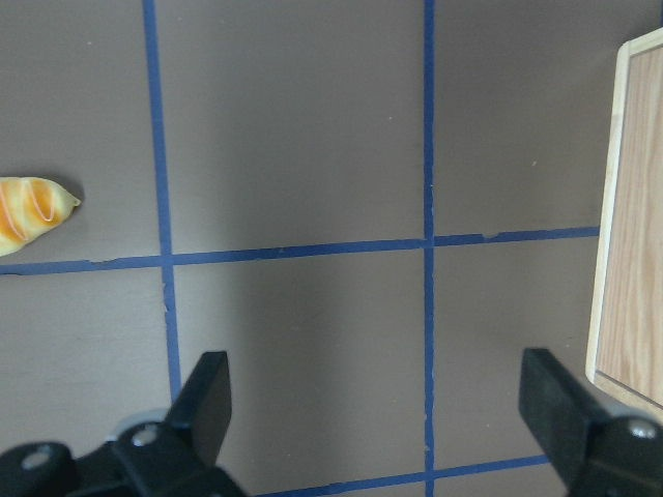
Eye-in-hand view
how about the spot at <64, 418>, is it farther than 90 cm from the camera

No

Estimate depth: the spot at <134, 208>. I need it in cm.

Roughly 41.3 cm

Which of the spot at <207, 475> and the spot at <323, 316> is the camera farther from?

The spot at <323, 316>

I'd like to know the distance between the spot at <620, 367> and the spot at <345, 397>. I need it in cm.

Roughly 25.6 cm

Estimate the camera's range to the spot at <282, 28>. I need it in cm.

Roughly 41.1 cm

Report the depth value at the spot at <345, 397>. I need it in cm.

Roughly 46.4 cm

